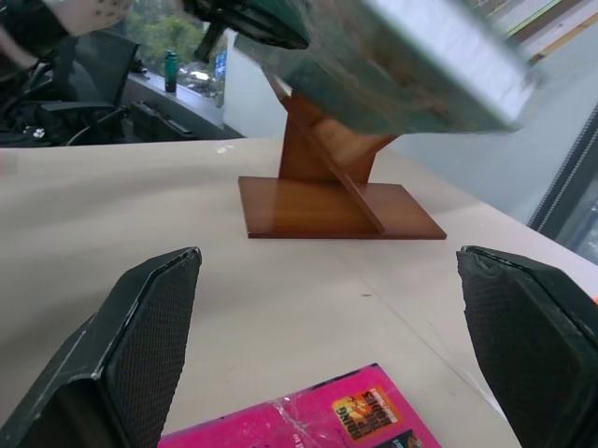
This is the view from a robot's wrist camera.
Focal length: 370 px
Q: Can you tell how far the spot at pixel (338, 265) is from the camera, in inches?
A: ~17.1 inches
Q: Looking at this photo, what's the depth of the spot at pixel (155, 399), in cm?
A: ~7.1 centimetres
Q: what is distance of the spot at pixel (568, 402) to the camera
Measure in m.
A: ~0.060 metres
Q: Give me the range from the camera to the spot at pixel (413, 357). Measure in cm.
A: ~33.0 centimetres
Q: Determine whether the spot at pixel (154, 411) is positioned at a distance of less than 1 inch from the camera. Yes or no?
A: No
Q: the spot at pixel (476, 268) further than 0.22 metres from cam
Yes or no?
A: No
